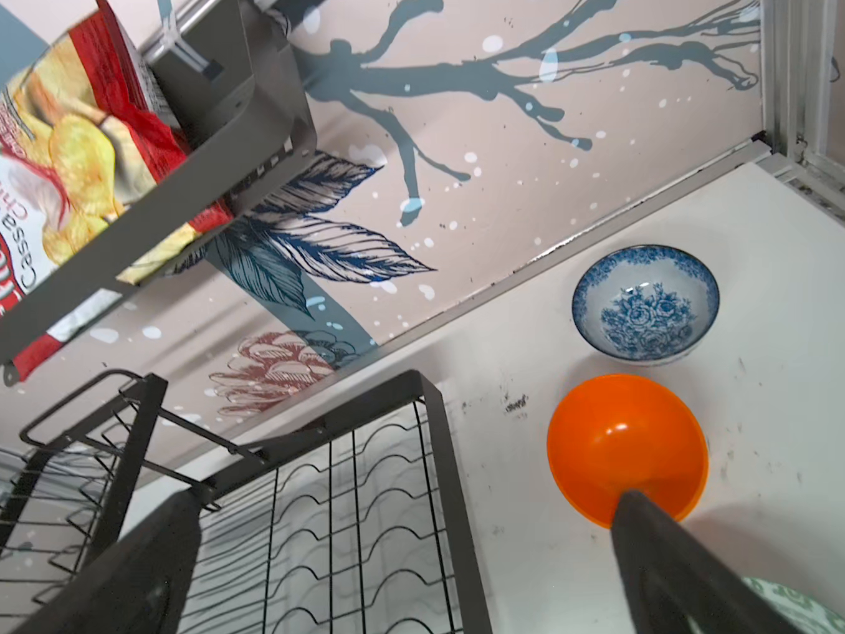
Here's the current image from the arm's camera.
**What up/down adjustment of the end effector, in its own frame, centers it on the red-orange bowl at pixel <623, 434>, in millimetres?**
down: 184 millimetres

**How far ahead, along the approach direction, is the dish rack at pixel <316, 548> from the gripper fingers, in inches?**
8.8 inches

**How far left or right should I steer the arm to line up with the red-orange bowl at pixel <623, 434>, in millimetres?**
right: 181 millimetres

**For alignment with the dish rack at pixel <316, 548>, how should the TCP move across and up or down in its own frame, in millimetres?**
left: 101 millimetres; down: 371 millimetres

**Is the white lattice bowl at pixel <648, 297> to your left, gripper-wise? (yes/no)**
no

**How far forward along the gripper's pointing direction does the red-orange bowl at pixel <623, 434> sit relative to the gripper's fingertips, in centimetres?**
19.9 centimetres

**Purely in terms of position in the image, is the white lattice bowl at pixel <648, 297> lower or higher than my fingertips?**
higher

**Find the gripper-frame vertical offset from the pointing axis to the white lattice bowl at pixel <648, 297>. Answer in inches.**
down: 4.8 inches

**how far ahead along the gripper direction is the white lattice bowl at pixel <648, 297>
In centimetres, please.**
30.8 centimetres

